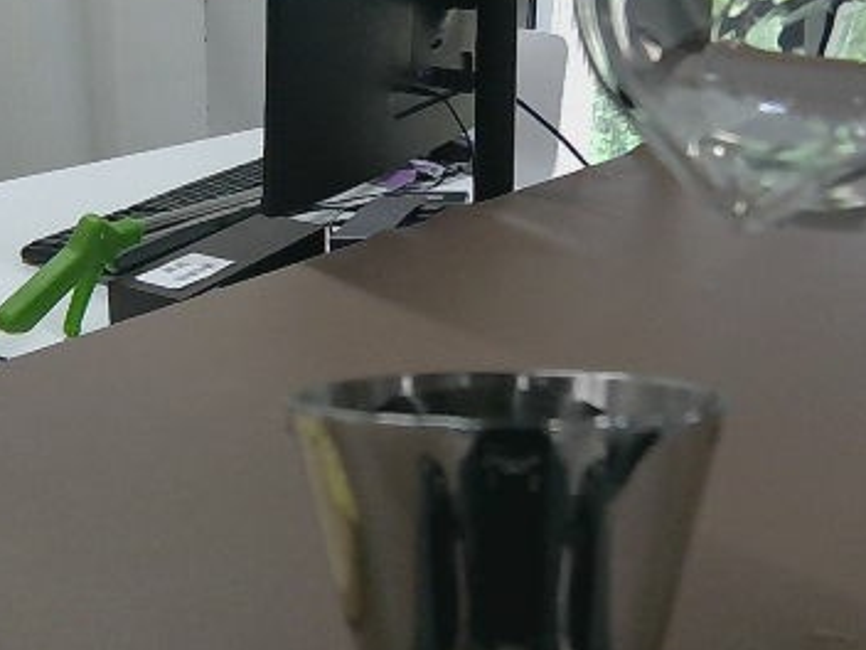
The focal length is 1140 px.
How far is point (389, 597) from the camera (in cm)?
13.8
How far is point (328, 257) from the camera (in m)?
0.944
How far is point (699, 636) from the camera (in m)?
0.499
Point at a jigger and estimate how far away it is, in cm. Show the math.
Position in the image: (508, 572)
Endpoints: (335, 581), (680, 581)
Span in pixels = 680 - 335 = 345 px
Physical span ≈ 4.4 cm
Distance from the camera = focal length * physical span / span in pixels = 1140 * 4.4 / 345 = 14.5 cm
